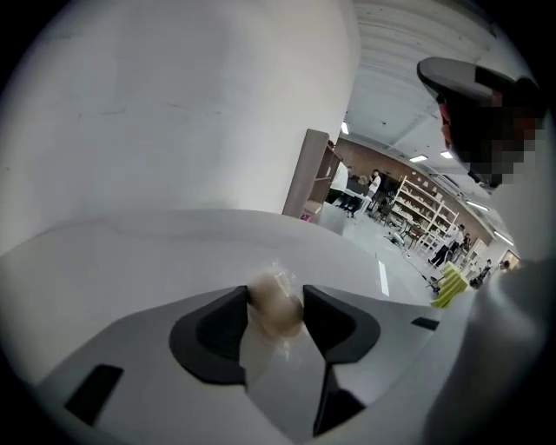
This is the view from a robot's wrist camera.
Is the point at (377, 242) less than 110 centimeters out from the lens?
no
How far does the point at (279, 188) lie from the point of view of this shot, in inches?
about 28.0 inches
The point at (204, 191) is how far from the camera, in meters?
about 0.345 meters
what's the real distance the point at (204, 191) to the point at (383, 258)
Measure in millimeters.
about 2909 millimeters
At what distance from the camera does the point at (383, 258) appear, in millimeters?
about 2017 millimeters
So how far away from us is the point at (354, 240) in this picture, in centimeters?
about 236.1 centimeters
